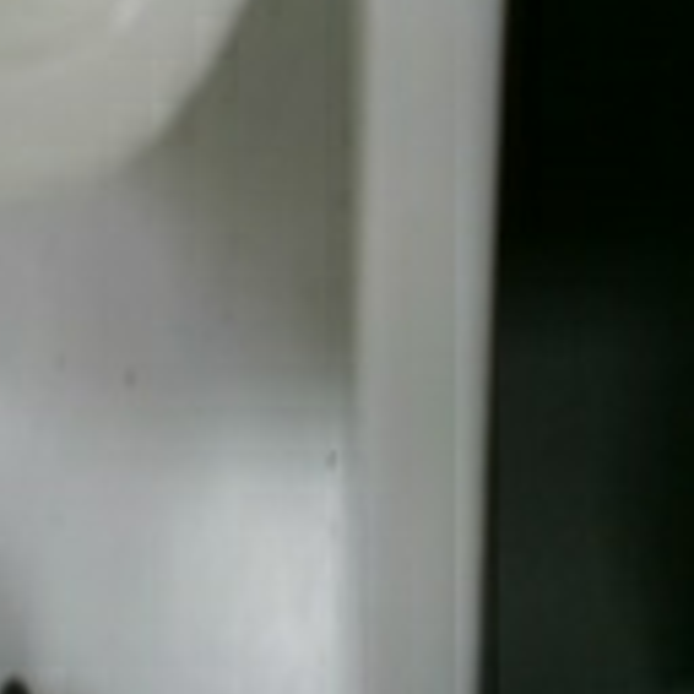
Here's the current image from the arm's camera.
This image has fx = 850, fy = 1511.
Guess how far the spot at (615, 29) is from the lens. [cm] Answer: Approx. 7.6cm.
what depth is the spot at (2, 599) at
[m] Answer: Approx. 0.086m.
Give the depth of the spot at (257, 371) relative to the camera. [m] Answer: Approx. 0.081m.
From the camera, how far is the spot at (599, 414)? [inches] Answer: Approx. 3.4in.
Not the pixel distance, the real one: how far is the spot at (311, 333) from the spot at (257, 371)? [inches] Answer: Approx. 0.2in.
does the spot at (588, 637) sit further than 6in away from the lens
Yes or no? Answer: No.
